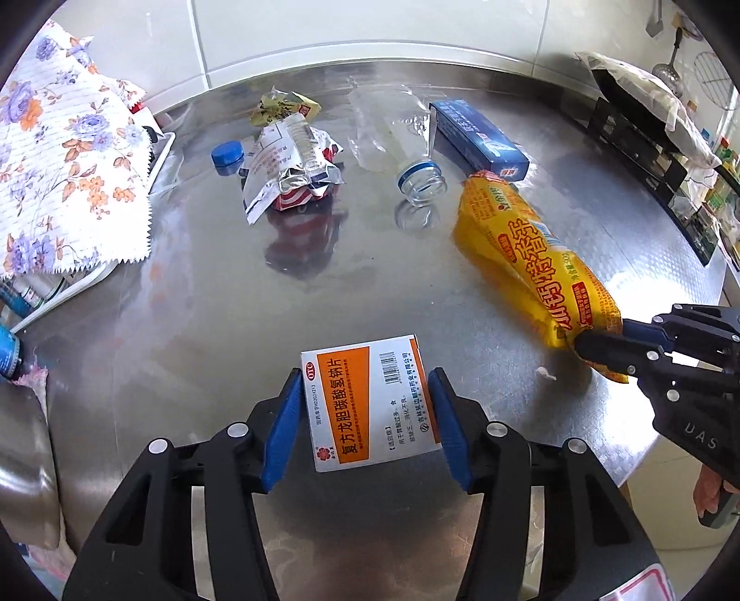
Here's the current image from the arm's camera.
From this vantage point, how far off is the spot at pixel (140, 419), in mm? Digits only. 110
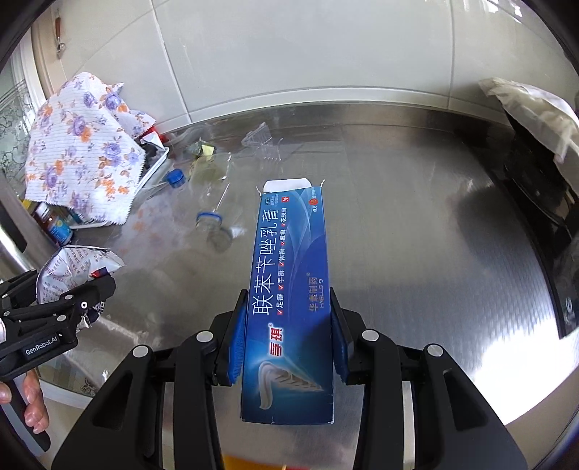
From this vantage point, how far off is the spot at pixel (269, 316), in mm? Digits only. 96
